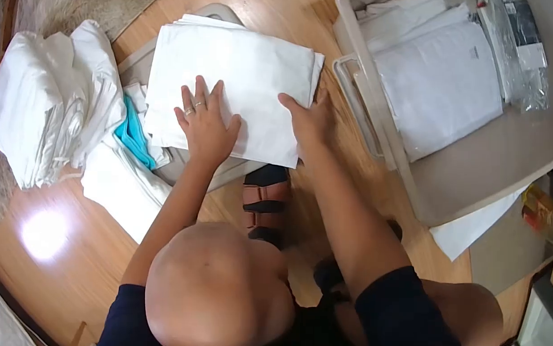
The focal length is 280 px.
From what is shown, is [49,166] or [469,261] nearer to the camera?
[49,166]

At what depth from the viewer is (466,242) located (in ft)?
1.933

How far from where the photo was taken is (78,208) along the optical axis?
67.2 cm

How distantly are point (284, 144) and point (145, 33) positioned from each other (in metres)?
0.372

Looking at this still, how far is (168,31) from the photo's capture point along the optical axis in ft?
1.405

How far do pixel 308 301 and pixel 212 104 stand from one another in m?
0.420

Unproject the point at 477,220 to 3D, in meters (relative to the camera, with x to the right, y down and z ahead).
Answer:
(0.519, 0.114, 0.564)

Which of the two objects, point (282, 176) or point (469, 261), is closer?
point (282, 176)

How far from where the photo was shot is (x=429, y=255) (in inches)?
24.52

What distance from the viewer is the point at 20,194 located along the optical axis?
26.01 inches

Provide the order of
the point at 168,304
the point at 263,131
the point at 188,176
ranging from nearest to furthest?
the point at 168,304 < the point at 188,176 < the point at 263,131

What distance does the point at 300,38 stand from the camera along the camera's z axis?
1.543 ft

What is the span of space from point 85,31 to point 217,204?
19.66 inches

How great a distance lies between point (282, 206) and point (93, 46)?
1.687ft

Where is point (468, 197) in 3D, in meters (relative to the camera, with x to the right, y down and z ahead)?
(0.308, 0.034, 0.362)

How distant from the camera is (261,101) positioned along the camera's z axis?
0.465 m

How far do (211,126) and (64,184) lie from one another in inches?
22.34

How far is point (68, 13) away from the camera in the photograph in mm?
430

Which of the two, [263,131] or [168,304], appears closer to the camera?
[168,304]

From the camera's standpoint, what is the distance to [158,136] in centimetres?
48.2

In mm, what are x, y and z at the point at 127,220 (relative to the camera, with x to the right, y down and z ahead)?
(-394, 124, 651)

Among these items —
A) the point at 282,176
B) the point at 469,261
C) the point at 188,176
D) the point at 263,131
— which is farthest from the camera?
the point at 469,261

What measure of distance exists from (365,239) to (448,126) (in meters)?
0.289
